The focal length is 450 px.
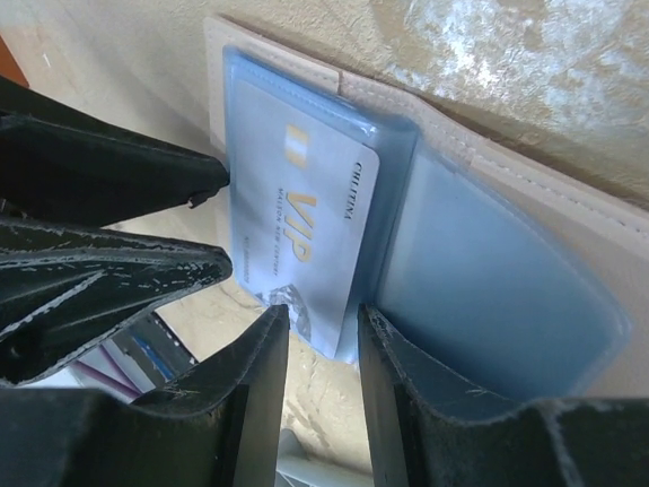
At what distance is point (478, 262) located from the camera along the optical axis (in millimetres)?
113

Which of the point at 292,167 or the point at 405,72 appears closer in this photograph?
the point at 405,72

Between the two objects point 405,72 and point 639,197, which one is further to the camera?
point 405,72

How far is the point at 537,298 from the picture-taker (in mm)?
107

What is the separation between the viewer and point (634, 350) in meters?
0.098

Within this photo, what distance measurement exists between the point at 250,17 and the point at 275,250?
73 mm

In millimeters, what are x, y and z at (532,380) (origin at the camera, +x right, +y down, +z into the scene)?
(55, 36, 116)

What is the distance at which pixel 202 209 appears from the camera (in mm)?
205

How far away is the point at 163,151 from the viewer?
0.149 m

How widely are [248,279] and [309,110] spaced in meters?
0.081

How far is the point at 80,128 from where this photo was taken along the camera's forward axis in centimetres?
13.9

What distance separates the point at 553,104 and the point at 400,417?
0.222 feet

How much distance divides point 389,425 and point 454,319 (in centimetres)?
5.5

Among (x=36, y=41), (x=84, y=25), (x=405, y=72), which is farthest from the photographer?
(x=36, y=41)

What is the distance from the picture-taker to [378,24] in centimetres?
10.7

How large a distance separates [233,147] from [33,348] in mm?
92

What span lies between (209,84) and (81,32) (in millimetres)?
98

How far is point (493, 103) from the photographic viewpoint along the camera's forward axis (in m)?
0.096

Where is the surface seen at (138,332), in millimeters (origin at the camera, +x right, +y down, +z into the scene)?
(-156, 75, 368)

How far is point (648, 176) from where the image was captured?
8.3 cm

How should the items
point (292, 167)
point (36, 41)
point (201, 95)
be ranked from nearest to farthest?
point (292, 167) → point (201, 95) → point (36, 41)

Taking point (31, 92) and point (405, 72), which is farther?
point (31, 92)

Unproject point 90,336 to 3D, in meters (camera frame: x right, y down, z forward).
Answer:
(-0.076, 0.030, 0.142)
